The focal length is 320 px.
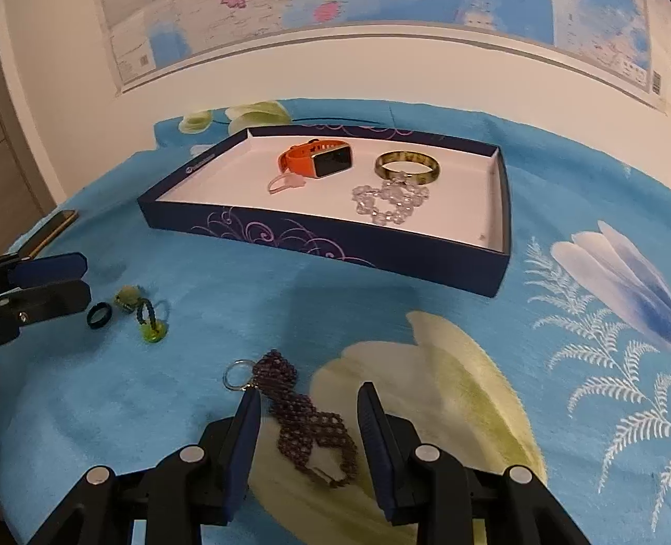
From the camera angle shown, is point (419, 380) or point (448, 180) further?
point (448, 180)

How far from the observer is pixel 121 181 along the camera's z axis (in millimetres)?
392

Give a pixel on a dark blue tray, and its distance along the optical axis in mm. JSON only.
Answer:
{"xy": [321, 240], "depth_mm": 195}

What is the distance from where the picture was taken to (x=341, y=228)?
18.3 cm

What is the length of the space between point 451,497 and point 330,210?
8.57 inches

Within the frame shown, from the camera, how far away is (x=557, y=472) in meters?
0.09

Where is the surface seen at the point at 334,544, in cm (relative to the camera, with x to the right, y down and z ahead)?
(0.2, 9.7, 8.4)

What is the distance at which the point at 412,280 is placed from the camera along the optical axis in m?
0.18

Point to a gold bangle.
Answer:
[407, 165]

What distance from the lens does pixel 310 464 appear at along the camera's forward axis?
0.11 metres

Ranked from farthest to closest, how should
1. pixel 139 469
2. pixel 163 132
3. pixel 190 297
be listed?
pixel 163 132 → pixel 190 297 → pixel 139 469

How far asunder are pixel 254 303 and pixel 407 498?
14.0 centimetres

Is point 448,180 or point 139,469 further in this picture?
point 448,180

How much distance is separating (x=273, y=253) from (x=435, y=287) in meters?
0.11

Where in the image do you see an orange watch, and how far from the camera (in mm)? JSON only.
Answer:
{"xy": [316, 159], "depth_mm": 280}

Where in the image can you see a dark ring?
(99, 315)

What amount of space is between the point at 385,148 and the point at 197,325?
25.5 centimetres

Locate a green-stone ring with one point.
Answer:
(151, 323)

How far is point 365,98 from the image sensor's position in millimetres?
383

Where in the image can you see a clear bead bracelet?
(389, 201)

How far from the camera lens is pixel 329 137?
340 millimetres

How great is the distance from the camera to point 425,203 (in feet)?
0.81

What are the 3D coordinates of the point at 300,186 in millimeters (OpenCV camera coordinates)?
(-31, -78, 281)
